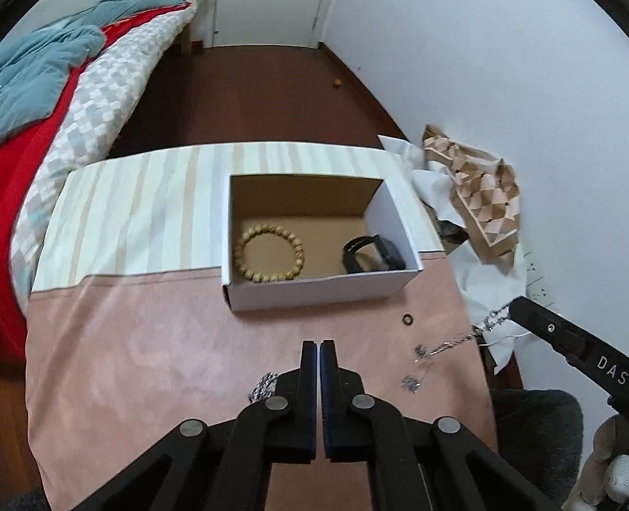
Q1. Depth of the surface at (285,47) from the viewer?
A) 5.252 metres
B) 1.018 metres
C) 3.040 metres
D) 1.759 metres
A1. D

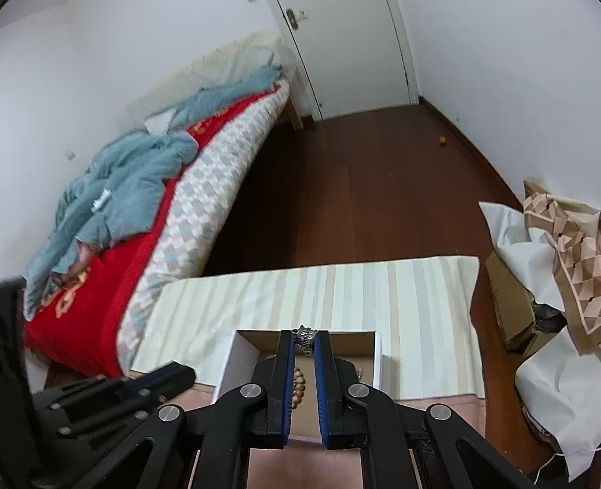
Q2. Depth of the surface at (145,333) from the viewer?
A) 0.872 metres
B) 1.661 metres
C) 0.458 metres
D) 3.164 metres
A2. C

